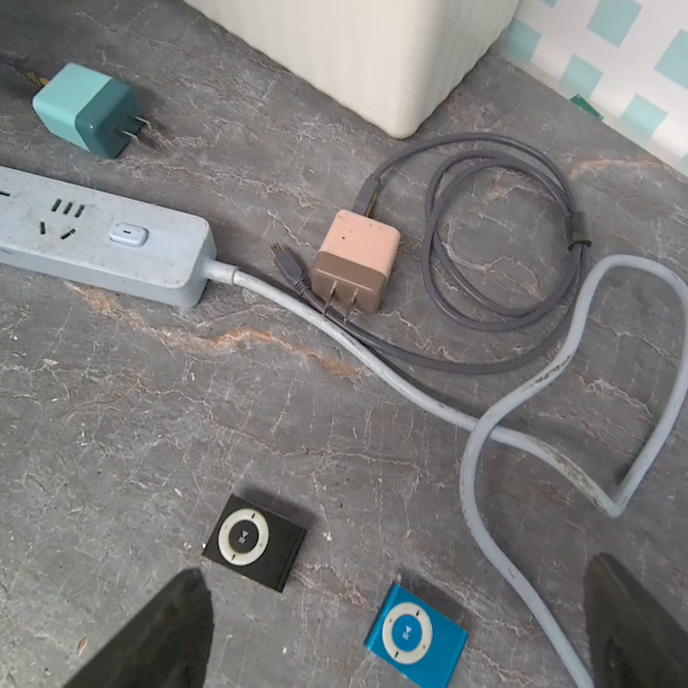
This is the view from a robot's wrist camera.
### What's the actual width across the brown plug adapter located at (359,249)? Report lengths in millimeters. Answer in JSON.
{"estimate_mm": 41}

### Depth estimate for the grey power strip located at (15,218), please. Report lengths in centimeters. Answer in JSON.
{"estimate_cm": 24.0}

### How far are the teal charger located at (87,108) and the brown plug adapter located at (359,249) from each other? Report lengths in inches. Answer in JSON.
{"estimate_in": 7.2}

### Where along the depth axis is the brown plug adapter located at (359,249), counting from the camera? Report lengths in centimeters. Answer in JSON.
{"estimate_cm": 25.9}

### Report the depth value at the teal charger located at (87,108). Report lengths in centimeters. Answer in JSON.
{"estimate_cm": 27.1}

